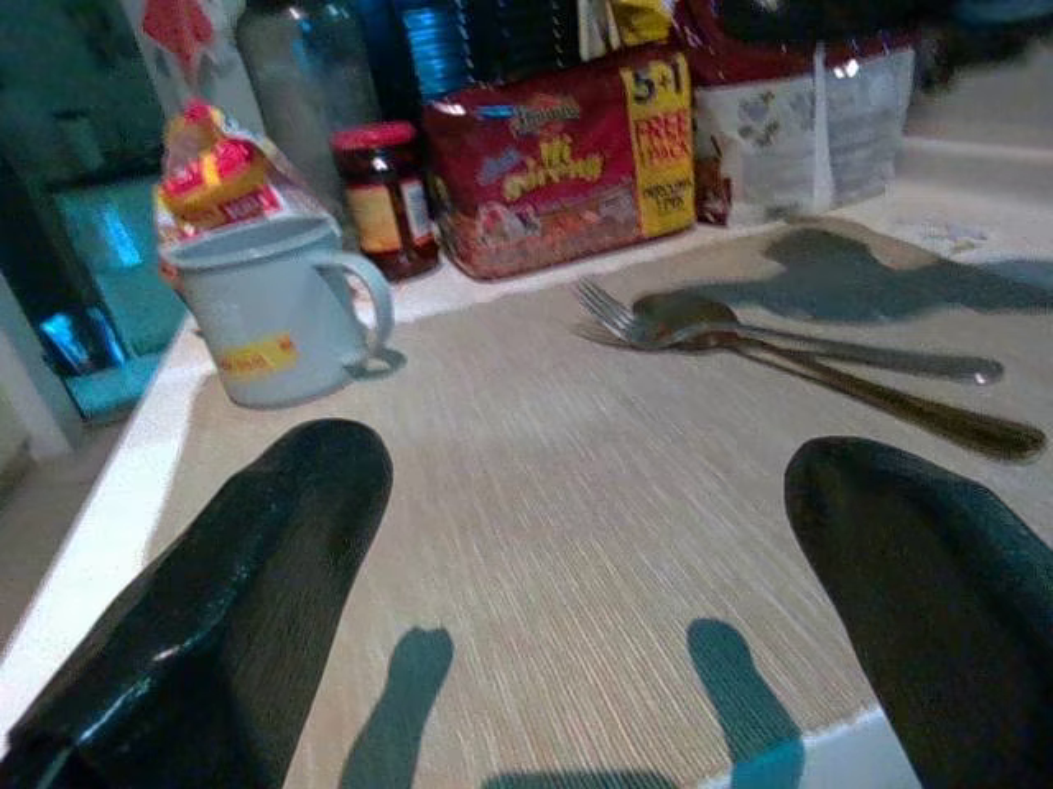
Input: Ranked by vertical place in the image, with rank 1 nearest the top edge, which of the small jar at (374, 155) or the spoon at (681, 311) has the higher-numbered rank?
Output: the spoon
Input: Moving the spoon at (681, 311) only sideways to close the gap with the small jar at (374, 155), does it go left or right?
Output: left
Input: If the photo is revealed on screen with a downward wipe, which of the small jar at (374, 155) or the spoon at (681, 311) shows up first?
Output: the small jar
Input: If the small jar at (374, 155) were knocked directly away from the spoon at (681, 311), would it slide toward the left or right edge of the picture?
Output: left
